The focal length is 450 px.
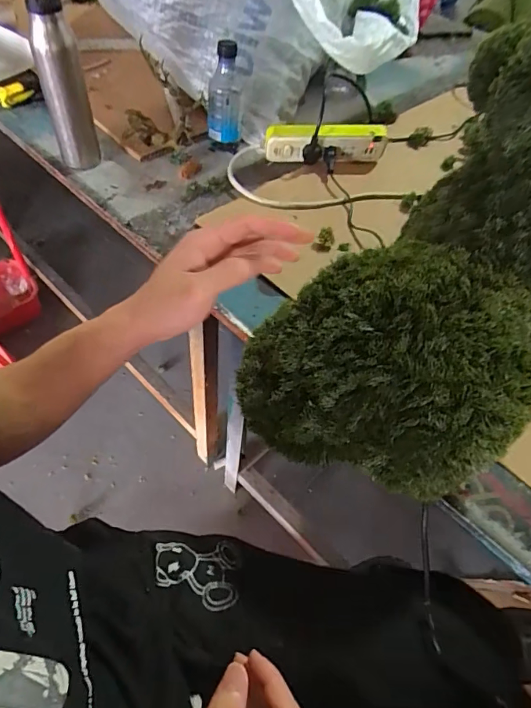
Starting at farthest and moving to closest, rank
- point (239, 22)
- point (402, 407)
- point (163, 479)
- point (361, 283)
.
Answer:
point (163, 479) → point (239, 22) → point (361, 283) → point (402, 407)

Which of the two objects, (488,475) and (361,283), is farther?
(488,475)

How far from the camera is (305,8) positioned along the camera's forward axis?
0.668 m

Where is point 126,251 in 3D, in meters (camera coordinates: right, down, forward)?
(-0.528, -0.386, 1.718)

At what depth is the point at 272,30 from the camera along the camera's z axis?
798 mm

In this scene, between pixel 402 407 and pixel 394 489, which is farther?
pixel 394 489

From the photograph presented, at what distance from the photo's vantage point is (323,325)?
1.344ft

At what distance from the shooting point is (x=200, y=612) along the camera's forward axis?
423mm

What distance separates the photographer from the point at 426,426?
0.373 m

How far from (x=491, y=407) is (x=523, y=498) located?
0.170 meters

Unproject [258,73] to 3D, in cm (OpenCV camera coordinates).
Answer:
(-1.3, -48.1, 79.2)

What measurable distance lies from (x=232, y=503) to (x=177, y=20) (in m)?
1.046

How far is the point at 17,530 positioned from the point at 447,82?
1.191 metres

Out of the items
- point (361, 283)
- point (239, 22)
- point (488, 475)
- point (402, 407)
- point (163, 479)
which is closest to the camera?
point (402, 407)

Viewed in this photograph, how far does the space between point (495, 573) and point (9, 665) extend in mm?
1201

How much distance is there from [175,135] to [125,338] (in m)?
0.540

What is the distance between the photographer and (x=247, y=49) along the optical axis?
0.773 m

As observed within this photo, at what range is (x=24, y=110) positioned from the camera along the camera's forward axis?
86.5 centimetres

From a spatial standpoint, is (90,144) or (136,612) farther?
(90,144)

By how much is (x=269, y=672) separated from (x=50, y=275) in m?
1.475

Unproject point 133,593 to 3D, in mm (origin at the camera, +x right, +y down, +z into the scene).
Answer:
(-121, 220, 409)

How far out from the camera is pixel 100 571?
0.401m

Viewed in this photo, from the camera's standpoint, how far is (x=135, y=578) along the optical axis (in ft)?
1.385
